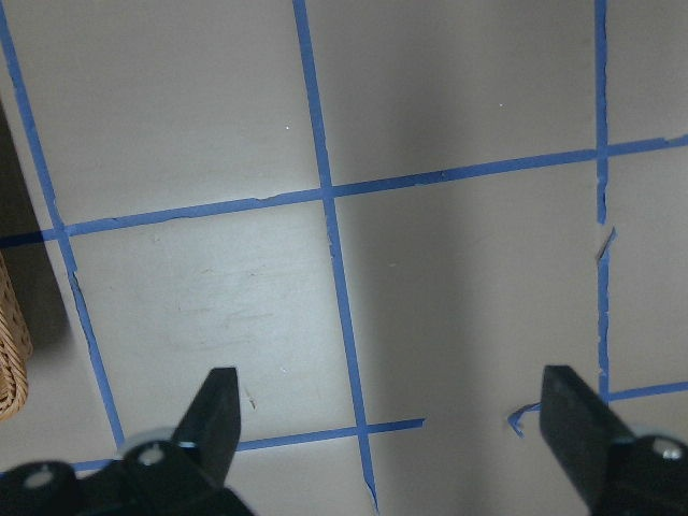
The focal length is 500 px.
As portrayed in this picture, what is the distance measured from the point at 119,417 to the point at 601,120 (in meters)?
0.514

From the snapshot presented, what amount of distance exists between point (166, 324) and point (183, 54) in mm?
236

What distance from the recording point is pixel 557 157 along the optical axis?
0.431 m

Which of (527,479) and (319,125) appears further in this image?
(527,479)

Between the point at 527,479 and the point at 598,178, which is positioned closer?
the point at 598,178

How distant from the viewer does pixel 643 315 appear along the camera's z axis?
0.455 meters

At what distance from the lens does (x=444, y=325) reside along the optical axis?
457 millimetres

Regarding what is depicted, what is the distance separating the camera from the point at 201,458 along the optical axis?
104mm

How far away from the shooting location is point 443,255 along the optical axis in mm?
446

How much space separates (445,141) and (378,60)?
0.287ft

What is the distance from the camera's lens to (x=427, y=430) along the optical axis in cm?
47.7

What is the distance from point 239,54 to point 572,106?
11.18 inches

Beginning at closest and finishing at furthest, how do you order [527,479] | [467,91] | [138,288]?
[467,91]
[138,288]
[527,479]

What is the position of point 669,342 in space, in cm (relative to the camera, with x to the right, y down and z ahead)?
(29.8, 7.6, 45.9)

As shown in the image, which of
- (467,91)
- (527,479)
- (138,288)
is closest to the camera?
(467,91)

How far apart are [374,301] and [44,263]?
11.75 inches

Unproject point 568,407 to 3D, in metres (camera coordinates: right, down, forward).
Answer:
(0.054, 0.036, 0.123)

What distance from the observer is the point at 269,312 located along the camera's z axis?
0.456 metres

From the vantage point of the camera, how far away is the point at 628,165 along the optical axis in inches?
17.01

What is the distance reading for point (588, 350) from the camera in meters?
0.460

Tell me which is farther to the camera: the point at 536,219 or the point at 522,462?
the point at 522,462

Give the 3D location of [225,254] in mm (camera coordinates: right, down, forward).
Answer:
(-109, -5, 446)

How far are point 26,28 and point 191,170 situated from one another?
0.174 metres
